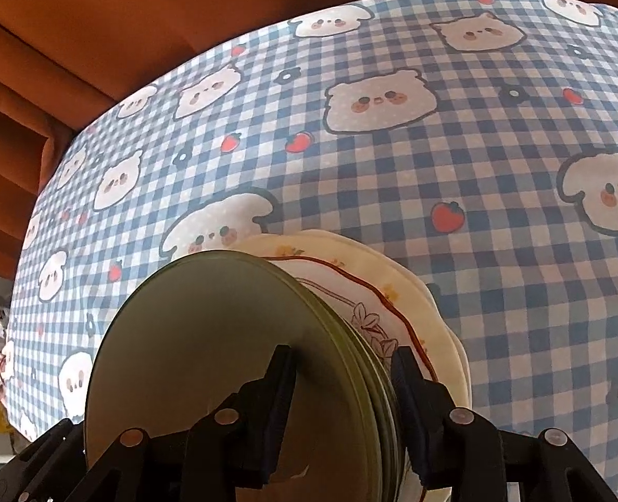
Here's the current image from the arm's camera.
measured distance the cream plate at pixel 396,293 to the whole table at pixel 553,153	7.3 inches.
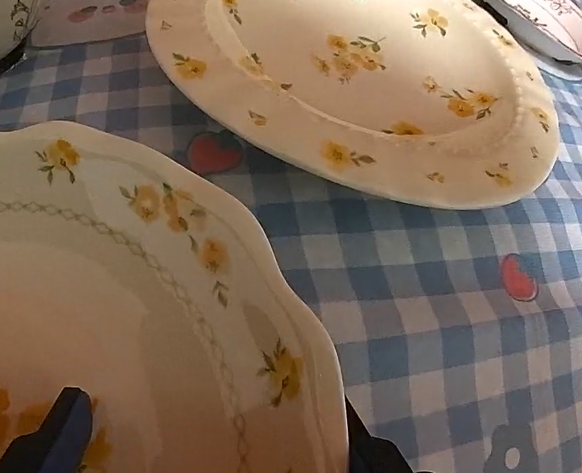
measured distance point 301,120 to the round floral plate at pixel 354,63	3.5 inches.
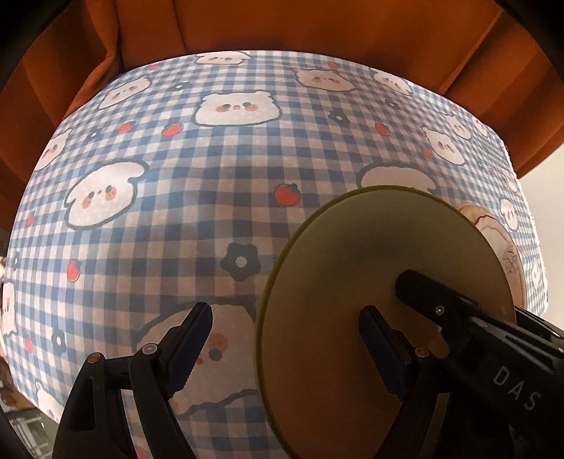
measured distance point 202,178 to the counter at pixel 212,170	0.5 inches.
